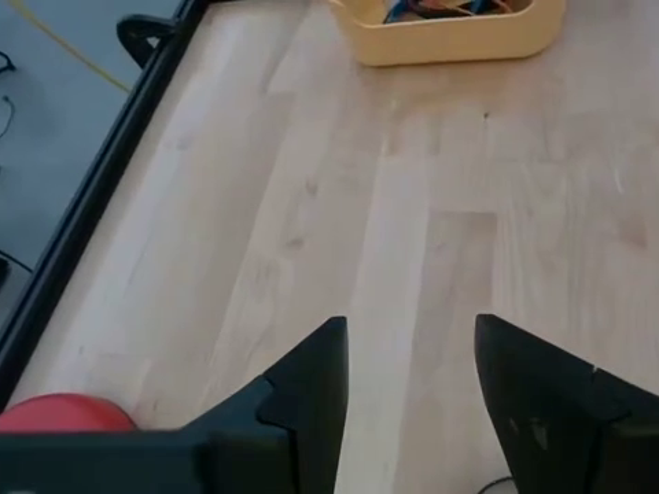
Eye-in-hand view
Along the camera's viewing axis, the point at (287, 246) is 0.34m out.
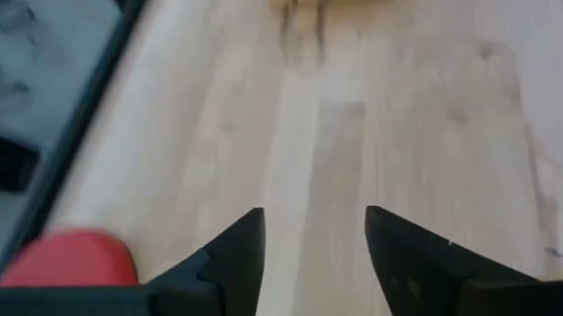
Along the camera's viewing axis, the point at (411, 172) is 0.27m out.
